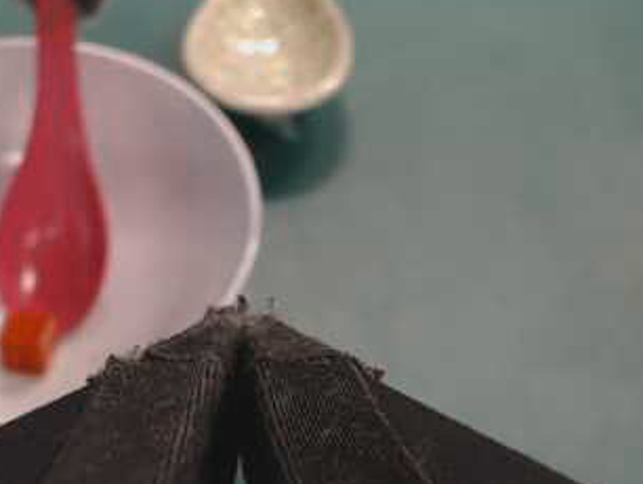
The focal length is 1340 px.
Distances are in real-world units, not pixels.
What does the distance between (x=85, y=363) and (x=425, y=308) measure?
11.0 centimetres

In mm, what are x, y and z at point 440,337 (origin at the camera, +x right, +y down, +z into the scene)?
(37, 30, 423)

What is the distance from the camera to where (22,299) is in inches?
15.24

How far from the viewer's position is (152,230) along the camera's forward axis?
16.52 inches

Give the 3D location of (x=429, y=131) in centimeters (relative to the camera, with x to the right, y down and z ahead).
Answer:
(3.9, -4.0, 49.0)

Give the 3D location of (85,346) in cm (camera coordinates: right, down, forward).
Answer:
(-7.1, 3.1, 40.1)

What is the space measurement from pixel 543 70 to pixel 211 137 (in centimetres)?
17.0

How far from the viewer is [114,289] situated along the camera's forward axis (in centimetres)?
41.6

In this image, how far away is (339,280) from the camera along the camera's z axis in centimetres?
43.6

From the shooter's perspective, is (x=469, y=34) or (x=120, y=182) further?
(x=469, y=34)

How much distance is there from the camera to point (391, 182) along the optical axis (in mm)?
470

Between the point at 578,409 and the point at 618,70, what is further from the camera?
the point at 618,70

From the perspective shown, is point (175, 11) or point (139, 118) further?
point (175, 11)

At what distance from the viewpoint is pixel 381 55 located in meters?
0.518

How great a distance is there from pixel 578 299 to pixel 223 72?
5.80 inches

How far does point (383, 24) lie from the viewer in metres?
0.532

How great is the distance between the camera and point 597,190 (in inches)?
18.68

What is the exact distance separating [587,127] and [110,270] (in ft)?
0.616

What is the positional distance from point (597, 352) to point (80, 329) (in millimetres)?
161

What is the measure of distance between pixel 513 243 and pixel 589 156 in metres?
0.055

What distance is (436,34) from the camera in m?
0.529
